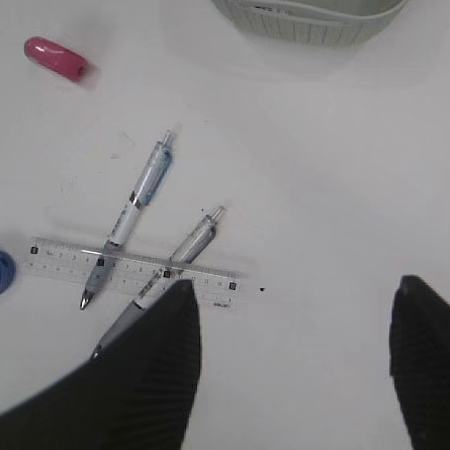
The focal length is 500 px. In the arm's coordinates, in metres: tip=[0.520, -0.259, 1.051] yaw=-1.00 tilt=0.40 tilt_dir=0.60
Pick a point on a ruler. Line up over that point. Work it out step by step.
Ruler: at (55, 260)
Spot straight below the gripper: (291, 211)
Gap right in the picture ~ -0.176 m
Gap up in the picture ~ -0.034 m
Picture right, in the arm's axes = (cos(yaw), sin(yaw)) = (cos(-1.00), sin(-1.00)) = (0.540, -0.841)
Picture up, in the arm's axes = (-sin(yaw), cos(yaw)) = (0.841, 0.540)
Move = gap right * picture right + gap up * picture up = -0.176 * (0.540, -0.841) + (-0.034) * (0.841, 0.540) = (-0.124, 0.130) m
New position = tip + move = (0.520, -0.259) + (-0.124, 0.130) = (0.396, -0.129) m
Length of the move = sqrt((-0.124)**2 + 0.130**2) = 0.180 m
Lined up before the move (within 0.02 m)? 0.180 >= 0.02, so no
